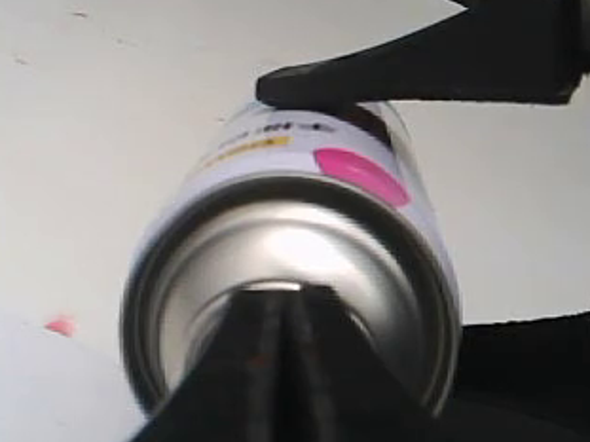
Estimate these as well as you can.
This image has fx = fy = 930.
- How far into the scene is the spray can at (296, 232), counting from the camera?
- 0.139 m
